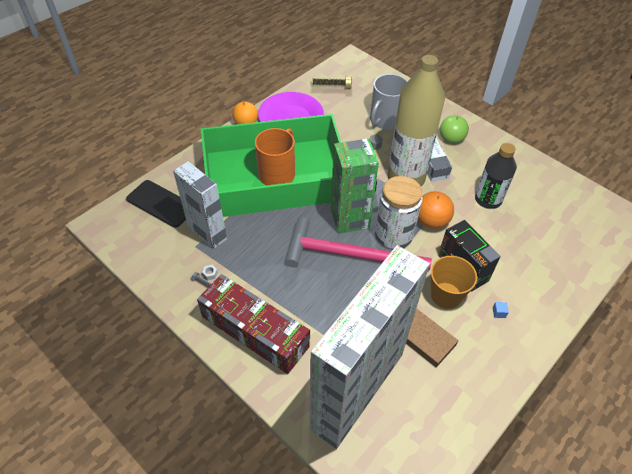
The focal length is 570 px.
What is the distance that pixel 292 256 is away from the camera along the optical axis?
1.137 metres

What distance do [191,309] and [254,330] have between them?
167 millimetres

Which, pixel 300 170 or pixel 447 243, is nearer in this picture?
pixel 447 243

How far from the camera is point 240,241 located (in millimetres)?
1192

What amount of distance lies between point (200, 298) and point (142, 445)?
2.786ft

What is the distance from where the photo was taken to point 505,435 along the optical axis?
168.3cm

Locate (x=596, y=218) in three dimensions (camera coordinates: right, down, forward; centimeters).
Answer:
(61.3, -4.0, 124.1)

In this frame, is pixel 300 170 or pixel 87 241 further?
pixel 300 170

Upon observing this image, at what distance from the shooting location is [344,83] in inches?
58.31

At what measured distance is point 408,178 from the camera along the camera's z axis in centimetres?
111.0

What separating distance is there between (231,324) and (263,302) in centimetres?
6.8

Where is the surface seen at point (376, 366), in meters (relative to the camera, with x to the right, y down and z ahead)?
(0.091, 0.195, 0.858)

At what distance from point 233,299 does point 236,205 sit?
255 mm

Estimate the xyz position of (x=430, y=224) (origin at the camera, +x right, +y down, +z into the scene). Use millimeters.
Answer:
(235, -27, 1178)

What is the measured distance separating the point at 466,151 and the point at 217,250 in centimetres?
63.4

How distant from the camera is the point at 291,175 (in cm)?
127.3

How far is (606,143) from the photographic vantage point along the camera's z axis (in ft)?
8.048

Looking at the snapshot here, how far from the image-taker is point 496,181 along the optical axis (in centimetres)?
118.6

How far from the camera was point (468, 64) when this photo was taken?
9.095ft

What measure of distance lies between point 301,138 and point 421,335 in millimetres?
568
